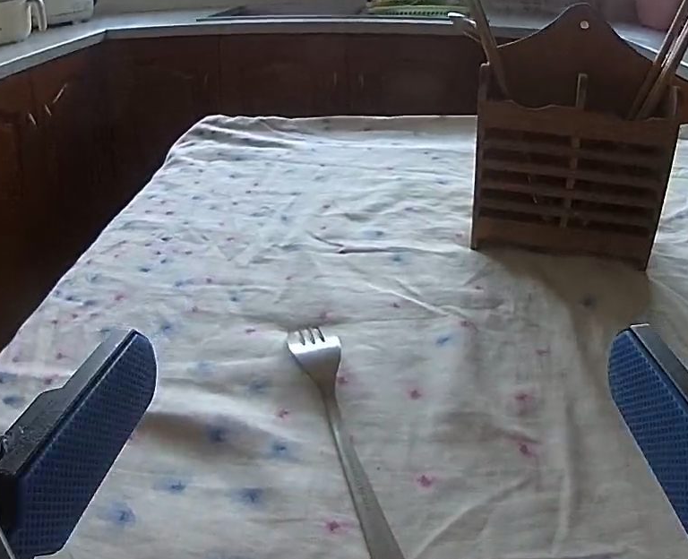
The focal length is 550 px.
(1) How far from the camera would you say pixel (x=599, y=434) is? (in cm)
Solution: About 25.1cm.
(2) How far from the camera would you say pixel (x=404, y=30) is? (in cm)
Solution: About 127.3cm.
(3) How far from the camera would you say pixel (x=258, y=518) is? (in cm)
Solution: About 22.2cm.
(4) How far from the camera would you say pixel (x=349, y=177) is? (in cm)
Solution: About 53.6cm.
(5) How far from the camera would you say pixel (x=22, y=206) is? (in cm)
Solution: About 112.8cm.
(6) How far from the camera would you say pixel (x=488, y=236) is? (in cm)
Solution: About 41.1cm.
